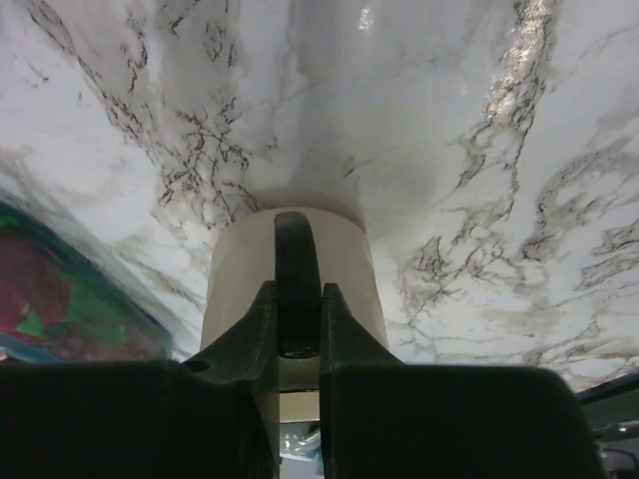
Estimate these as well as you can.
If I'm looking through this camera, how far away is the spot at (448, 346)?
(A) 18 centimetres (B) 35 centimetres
(B)
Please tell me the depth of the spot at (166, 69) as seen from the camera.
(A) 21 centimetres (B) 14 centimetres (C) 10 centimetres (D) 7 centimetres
(B)
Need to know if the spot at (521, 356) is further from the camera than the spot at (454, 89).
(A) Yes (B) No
(A)
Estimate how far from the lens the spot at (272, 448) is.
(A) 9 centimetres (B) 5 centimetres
(A)
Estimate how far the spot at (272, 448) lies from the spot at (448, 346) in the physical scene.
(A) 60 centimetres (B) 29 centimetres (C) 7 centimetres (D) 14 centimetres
(B)
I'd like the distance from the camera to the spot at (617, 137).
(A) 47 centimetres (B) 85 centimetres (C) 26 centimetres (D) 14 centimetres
(D)
